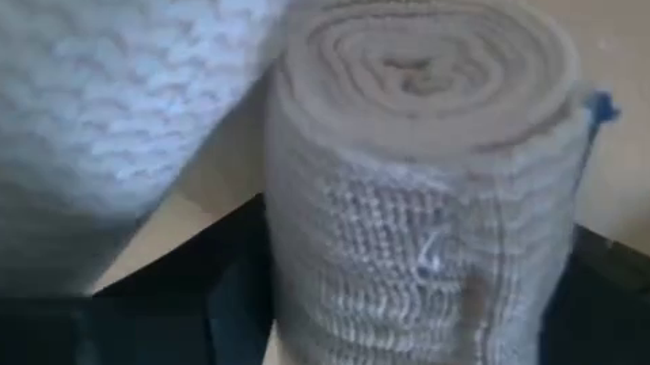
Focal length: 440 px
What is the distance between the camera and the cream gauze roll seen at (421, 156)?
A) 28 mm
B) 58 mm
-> B
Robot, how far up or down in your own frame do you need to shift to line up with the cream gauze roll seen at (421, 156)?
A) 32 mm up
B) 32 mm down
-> A
